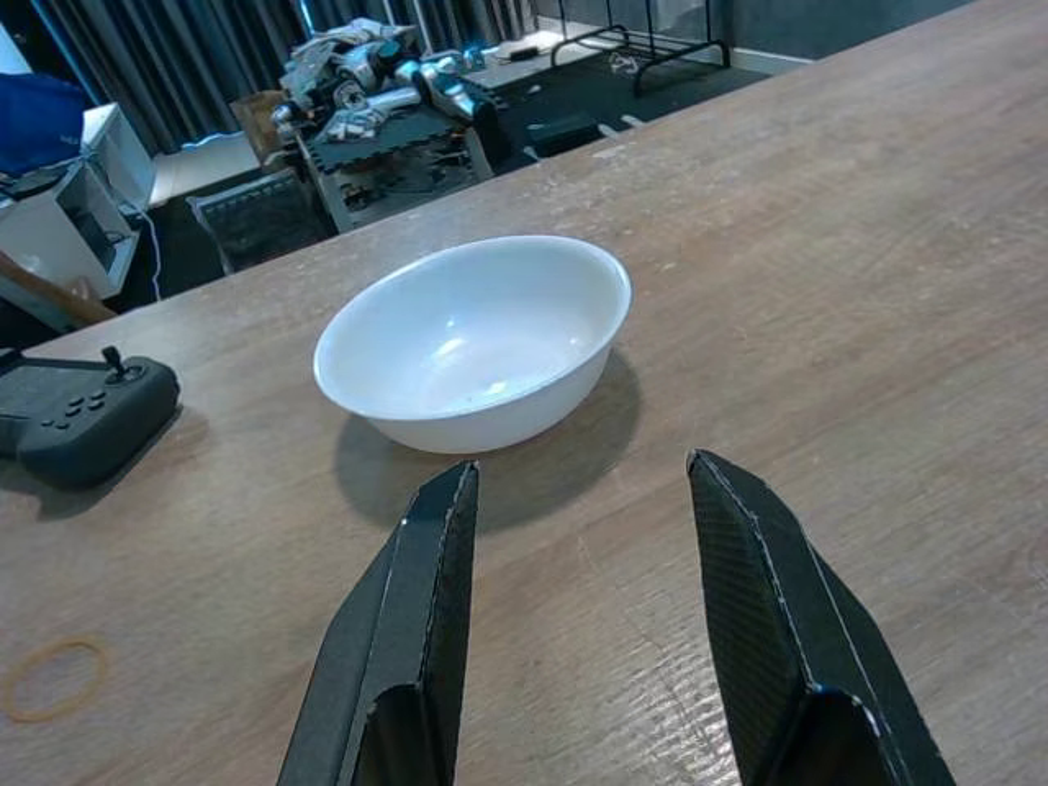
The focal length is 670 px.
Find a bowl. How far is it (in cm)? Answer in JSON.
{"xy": [464, 352], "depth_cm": 36.5}
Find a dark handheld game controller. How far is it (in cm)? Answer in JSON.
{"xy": [77, 418], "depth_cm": 35.4}
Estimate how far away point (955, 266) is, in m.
0.340
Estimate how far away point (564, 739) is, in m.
0.199
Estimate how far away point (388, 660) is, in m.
0.068
